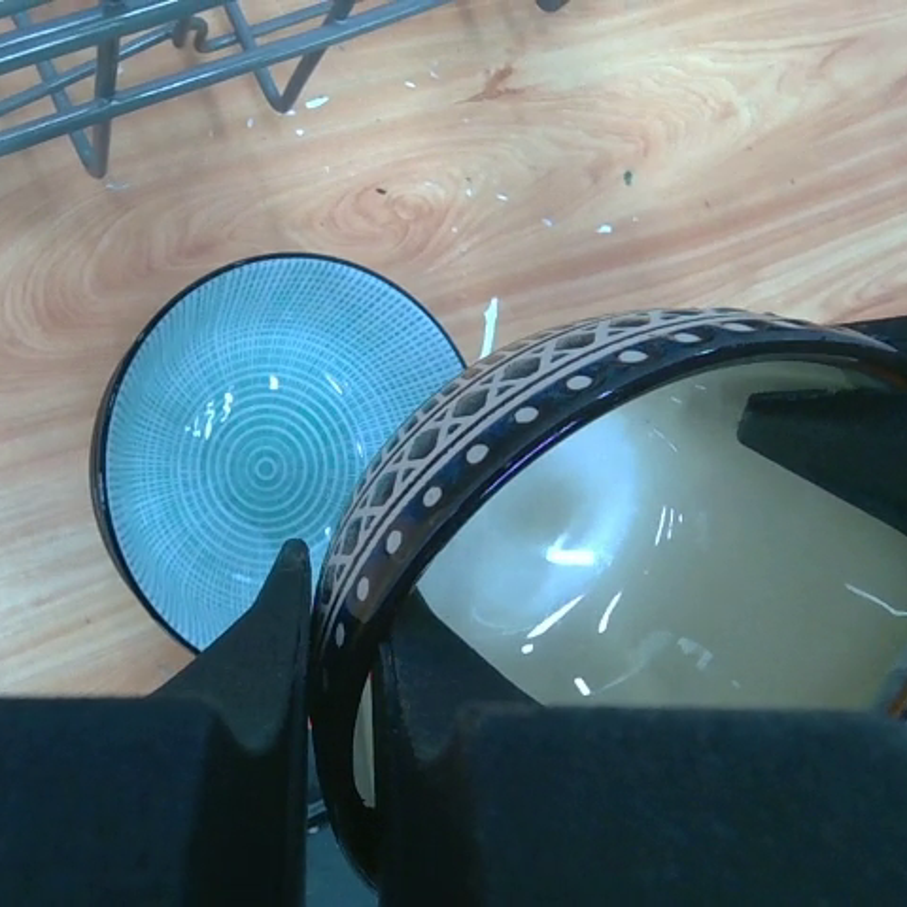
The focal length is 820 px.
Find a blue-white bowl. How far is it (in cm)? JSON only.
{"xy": [288, 359], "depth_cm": 22.8}
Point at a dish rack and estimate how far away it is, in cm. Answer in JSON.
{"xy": [55, 51], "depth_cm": 14.2}
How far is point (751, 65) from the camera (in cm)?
35.3
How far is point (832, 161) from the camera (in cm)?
36.6
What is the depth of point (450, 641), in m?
0.10
